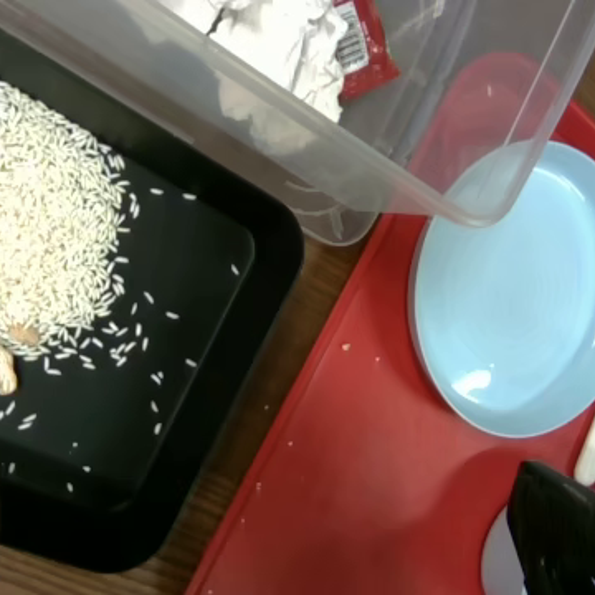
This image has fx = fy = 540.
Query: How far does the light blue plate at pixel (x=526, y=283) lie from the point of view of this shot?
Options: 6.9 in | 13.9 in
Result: 13.9 in
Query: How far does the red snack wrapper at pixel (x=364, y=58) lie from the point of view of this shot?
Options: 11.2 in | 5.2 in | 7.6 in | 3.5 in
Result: 11.2 in
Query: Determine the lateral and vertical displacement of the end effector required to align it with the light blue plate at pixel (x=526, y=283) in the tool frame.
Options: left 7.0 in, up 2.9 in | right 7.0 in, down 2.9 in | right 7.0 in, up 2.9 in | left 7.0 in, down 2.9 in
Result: right 7.0 in, down 2.9 in
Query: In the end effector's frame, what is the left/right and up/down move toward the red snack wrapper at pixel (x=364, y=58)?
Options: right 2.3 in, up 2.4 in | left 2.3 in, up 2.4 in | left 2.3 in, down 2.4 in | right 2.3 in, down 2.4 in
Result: right 2.3 in, up 2.4 in
